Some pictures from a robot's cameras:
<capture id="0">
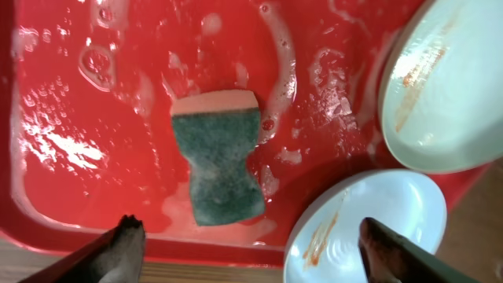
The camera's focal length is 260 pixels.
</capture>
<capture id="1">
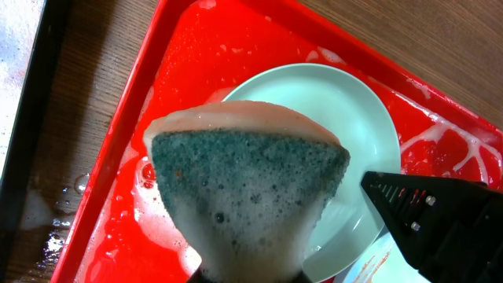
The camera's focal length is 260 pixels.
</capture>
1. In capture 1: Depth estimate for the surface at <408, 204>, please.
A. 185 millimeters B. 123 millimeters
A. 185 millimeters
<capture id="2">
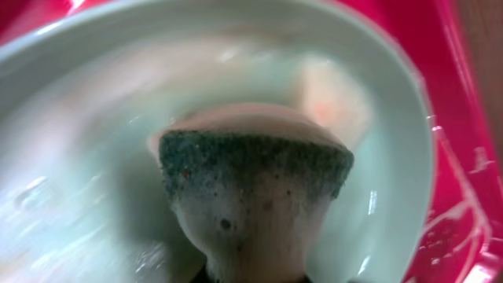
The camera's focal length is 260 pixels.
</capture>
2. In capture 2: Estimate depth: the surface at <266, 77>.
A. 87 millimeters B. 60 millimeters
A. 87 millimeters
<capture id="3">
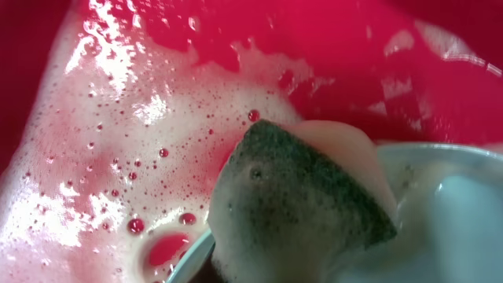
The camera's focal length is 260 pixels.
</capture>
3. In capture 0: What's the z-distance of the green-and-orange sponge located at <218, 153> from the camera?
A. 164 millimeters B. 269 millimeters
A. 164 millimeters
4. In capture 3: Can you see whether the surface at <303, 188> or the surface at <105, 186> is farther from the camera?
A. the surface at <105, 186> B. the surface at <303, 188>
A. the surface at <105, 186>
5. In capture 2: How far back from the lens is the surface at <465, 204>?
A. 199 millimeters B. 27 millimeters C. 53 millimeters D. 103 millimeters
A. 199 millimeters
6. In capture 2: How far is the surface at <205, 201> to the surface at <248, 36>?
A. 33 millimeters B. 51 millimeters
B. 51 millimeters
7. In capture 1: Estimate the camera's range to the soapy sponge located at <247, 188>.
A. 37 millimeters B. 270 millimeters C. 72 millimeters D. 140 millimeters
C. 72 millimeters
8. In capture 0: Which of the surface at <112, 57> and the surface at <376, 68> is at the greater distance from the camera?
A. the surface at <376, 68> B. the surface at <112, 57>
A. the surface at <376, 68>
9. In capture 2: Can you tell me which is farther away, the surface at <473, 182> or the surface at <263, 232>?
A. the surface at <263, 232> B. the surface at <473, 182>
B. the surface at <473, 182>
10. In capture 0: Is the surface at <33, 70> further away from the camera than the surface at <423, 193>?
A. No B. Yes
A. No
